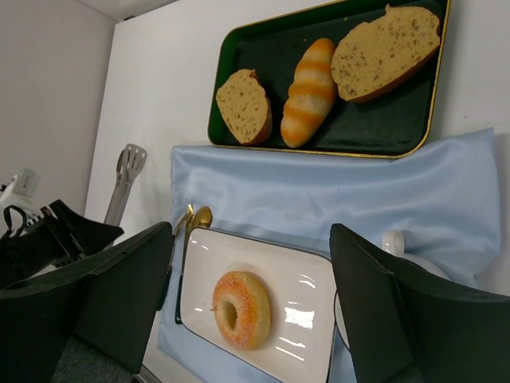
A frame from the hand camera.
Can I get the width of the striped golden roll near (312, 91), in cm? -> Approximately 5.5 cm
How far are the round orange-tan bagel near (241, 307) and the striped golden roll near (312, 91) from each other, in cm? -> Approximately 27.0 cm
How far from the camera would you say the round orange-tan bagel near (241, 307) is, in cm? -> Approximately 38.3 cm
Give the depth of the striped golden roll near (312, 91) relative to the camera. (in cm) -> Approximately 35.5 cm
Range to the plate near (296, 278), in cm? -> Approximately 36.3 cm
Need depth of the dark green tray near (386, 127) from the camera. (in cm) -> Approximately 33.4 cm
